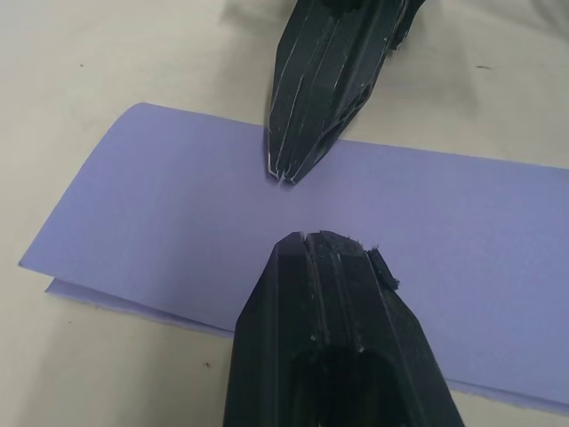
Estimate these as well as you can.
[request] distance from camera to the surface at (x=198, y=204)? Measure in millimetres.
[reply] Roughly 105 millimetres.
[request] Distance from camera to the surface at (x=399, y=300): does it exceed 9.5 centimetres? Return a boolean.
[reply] False
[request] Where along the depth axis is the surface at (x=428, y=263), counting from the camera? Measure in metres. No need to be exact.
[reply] Roughly 0.09 metres.
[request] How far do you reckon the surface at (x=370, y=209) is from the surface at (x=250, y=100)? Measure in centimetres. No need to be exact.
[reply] Roughly 7 centimetres.
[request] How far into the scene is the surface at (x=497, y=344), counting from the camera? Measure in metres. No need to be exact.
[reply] Roughly 0.08 metres.
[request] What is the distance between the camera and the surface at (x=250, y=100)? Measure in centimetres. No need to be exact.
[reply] Roughly 14 centimetres.
